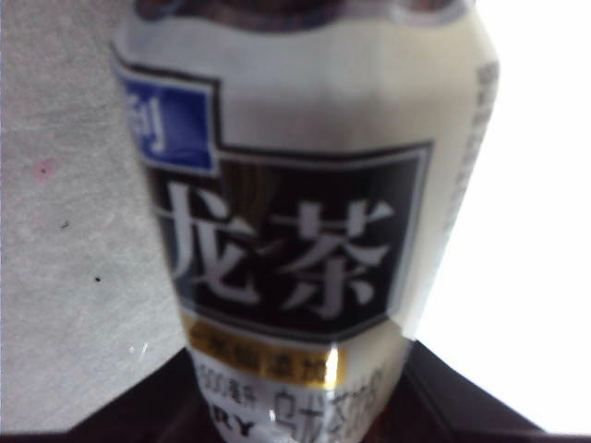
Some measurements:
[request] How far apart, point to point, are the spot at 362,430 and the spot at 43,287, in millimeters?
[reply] Approximately 232 mm.
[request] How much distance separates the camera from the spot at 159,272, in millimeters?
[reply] The camera is 319 mm from the spot at 159,272.
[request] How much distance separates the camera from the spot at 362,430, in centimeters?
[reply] Close to 7.8 cm.
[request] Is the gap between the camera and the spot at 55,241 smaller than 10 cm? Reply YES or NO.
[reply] NO.
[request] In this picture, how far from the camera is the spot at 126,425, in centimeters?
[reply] Estimated at 6.8 cm.
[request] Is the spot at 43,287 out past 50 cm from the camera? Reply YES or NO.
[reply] NO.
